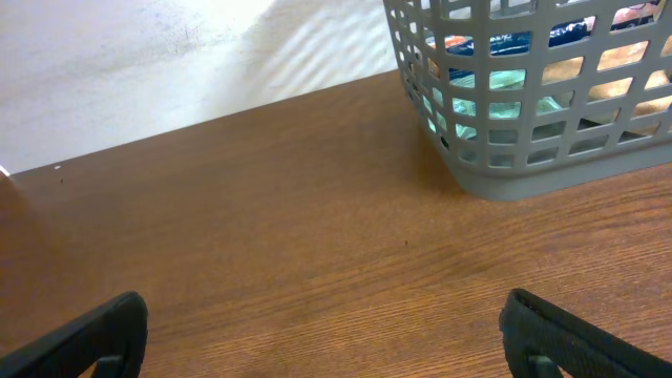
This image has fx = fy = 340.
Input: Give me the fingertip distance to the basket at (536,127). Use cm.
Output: 22.9 cm
